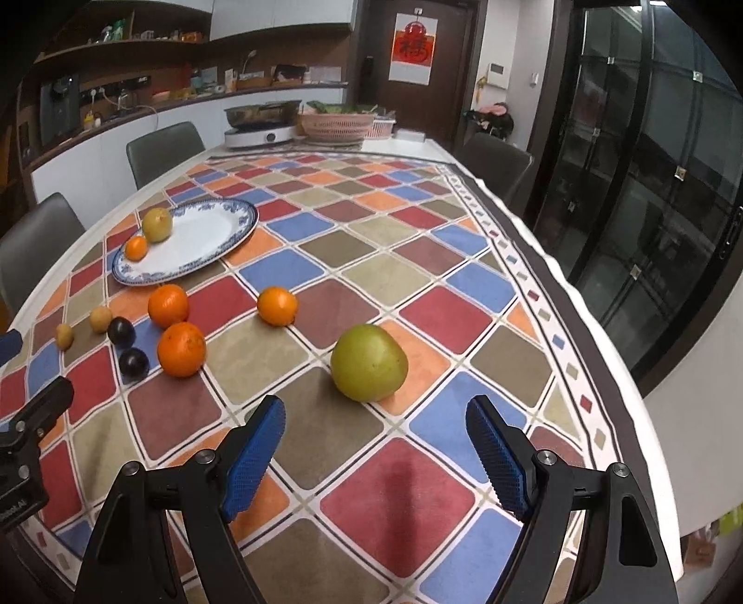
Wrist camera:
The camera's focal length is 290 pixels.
**Question:** What does the large green fruit measure across? Measure in millimeters. Digits only.
**Answer:** 47

**Question:** If I'm looking through this camera, how far away is the blue-rimmed white plate? Measure in millimeters. Digits only.
**Answer:** 303

**Question:** What distance separates the large green fruit from the camera? Measure in millimeters. Digits only.
**Answer:** 157

**Question:** Report the point-to-point distance between the yellow-green pear at (156, 224) and the small orange at (135, 247). Measure in millimeters. Digits only.
**Answer:** 43

**Question:** I want to know how far the small orange is from the camera. Measure in millimeters. Digits only.
**Answer:** 256

